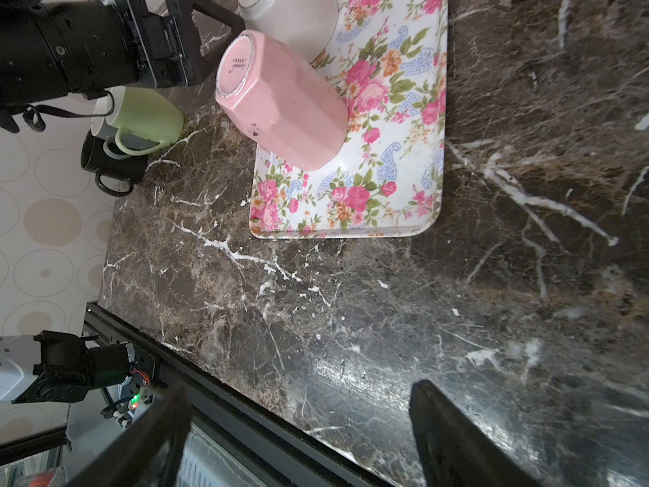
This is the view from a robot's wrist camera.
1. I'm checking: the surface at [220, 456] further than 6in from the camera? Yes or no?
Yes
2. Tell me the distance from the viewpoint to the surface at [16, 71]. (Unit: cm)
16.9
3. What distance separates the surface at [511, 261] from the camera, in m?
0.197
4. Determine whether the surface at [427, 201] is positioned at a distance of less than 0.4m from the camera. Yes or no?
Yes
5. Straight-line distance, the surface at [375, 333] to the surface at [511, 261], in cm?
11.2
